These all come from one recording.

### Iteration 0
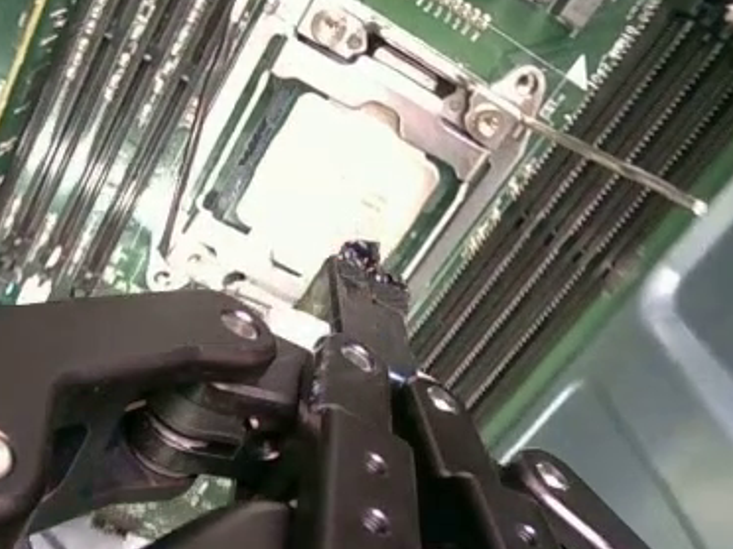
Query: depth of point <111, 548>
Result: Approx. 27.4 cm.

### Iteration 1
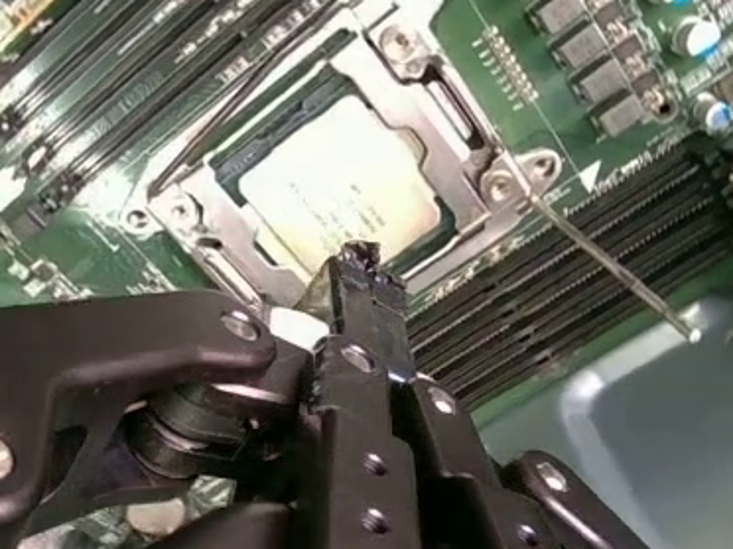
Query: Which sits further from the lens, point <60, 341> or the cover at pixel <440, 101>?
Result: The cover at pixel <440, 101>.
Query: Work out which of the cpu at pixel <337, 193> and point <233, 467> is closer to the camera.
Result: Point <233, 467>.
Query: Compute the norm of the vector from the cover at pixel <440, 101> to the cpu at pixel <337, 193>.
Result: Approx. 3.4 cm.
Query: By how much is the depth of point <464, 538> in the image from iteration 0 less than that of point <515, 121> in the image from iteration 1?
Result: 11.3 cm.
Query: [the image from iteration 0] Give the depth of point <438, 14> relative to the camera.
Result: Approx. 19.6 cm.
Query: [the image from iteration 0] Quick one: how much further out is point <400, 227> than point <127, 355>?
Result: Approx. 11.9 cm.
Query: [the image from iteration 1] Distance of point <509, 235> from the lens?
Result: Approx. 22.2 cm.
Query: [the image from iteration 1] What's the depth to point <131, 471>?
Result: Approx. 10.4 cm.
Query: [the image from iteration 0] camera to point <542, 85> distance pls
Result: Approx. 20.5 cm.
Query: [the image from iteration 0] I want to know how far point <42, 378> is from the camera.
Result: Approx. 7.9 cm.
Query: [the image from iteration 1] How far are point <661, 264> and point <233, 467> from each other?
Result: Approx. 15.8 cm.
